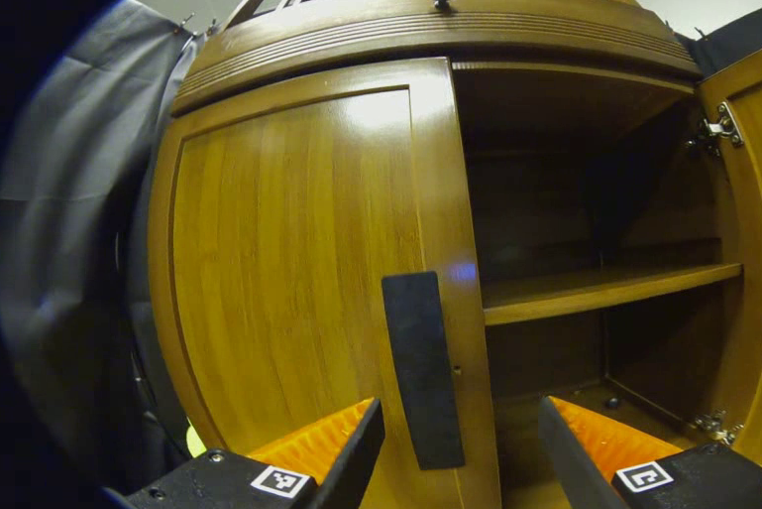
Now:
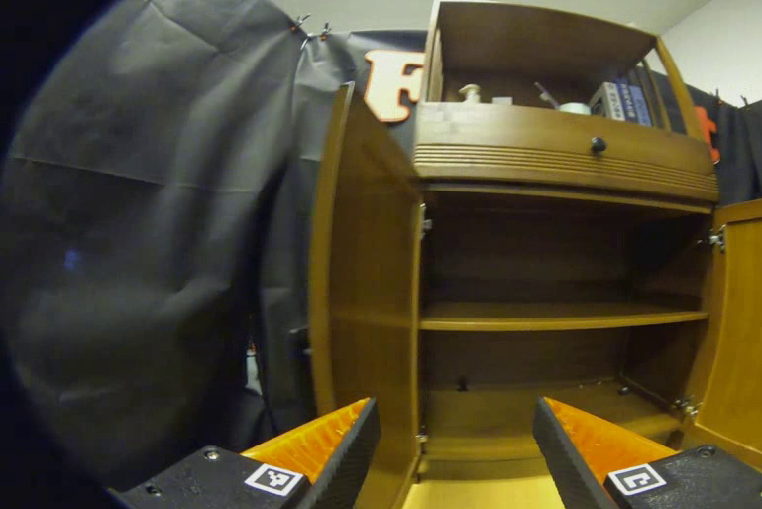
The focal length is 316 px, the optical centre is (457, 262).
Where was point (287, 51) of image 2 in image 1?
[165, 52]
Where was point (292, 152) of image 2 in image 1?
[153, 146]
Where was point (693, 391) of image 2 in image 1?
[725, 405]
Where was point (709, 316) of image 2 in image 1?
[743, 268]
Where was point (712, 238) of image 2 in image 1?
[712, 129]
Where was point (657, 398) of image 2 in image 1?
[666, 413]
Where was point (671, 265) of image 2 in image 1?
[652, 200]
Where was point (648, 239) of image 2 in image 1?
[610, 173]
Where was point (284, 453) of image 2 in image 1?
on the gripper
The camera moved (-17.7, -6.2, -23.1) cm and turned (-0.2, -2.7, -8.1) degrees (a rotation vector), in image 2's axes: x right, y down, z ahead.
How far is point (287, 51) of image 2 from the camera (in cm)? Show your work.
Same point in image 1: (165, 52)
Lens distortion: too large to triangulate
Estimated depth ≈ 57.5 cm
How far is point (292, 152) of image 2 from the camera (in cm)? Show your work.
Same point in image 1: (153, 146)
Lens distortion: too large to triangulate
Estimated depth ≈ 65.4 cm
